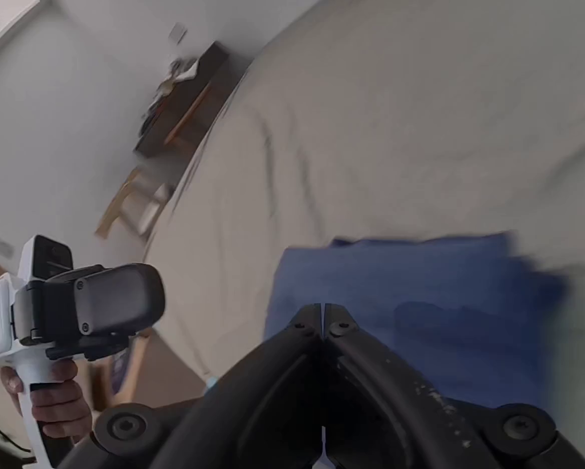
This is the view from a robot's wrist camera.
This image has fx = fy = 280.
Question: If you measured from the camera, would the wooden chair at 139,209 or the shirt at 419,297 be closer?
Answer: The shirt.

Question: Estimate how far from the lens the dark side table at 186,111 is. Measure in inches.
Answer: 56.2 inches.

Question: How far is it from the wooden chair at 139,209 over to the shirt at 419,297, in inches?
Answer: 81.8 inches.

Question: Camera-to-spot at 300,256 range, in inches?
Answer: 12.9 inches.

